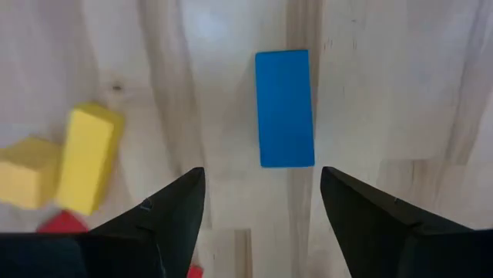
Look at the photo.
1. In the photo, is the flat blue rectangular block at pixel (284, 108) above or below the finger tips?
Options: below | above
above
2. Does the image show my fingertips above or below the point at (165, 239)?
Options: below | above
above
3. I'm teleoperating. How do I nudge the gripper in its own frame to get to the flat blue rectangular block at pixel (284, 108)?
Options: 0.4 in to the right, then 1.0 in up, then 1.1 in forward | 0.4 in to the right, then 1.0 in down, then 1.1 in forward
0.4 in to the right, then 1.0 in up, then 1.1 in forward
